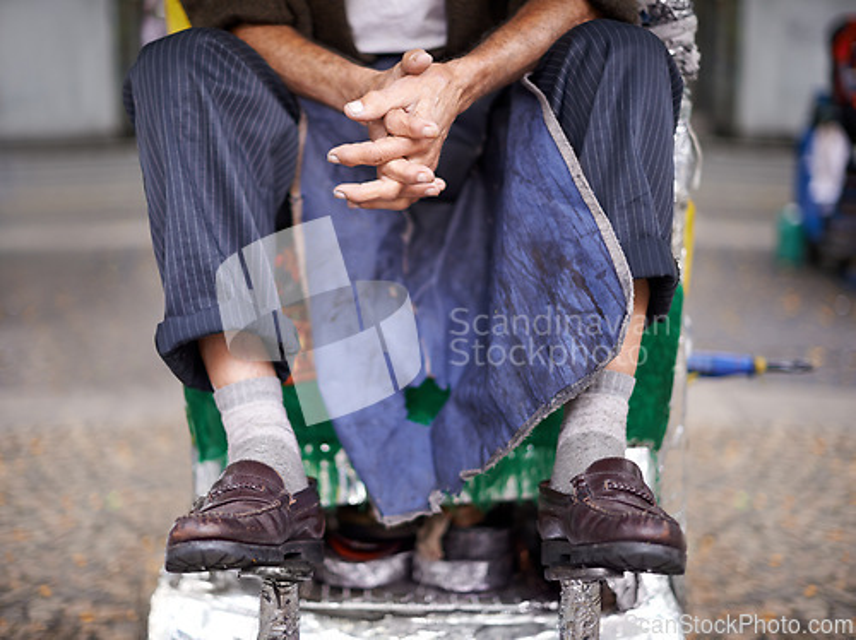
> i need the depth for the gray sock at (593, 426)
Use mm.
1450 millimeters.
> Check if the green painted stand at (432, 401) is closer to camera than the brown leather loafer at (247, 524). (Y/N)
N.
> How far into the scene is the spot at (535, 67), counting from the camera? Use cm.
158.0 centimeters.
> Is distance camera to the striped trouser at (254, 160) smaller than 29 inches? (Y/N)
N.
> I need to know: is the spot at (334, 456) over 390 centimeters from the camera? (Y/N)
N.
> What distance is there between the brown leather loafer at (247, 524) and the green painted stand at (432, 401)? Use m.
0.325 meters.
